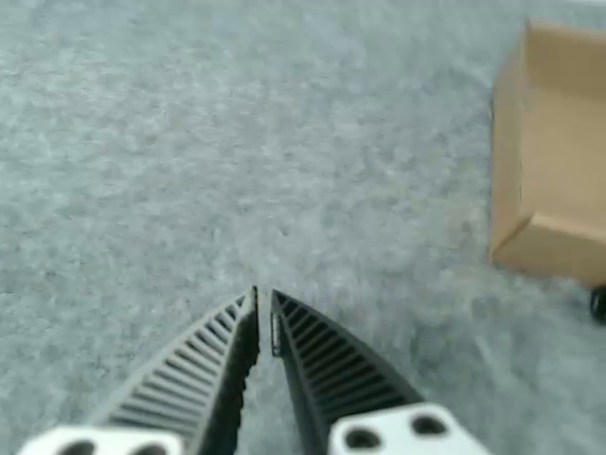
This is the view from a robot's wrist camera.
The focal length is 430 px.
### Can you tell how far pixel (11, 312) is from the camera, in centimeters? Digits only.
20.3

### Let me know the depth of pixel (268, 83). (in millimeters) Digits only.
285

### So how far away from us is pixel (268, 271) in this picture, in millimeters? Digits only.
219

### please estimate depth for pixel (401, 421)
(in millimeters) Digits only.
73

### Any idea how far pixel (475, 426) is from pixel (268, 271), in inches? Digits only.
4.6

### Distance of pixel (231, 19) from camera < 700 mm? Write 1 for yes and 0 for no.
1

